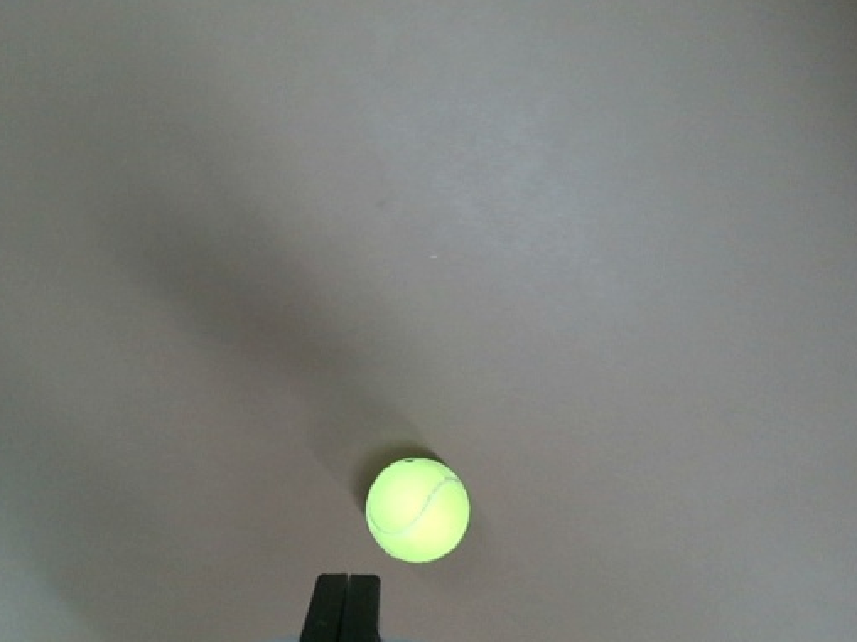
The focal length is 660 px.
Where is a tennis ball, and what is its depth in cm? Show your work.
Location: (419, 501)
Endpoints: (366, 510), (469, 510)
Size in pixels = 469 − 366 = 103 px
Physical size ≈ 6.6 cm
Depth = focal length × physical size / size in pixels = 660 × 6.6 / 103 = 42.3 cm
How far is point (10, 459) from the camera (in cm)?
44.7
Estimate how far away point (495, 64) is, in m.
0.392
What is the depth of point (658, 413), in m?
0.447
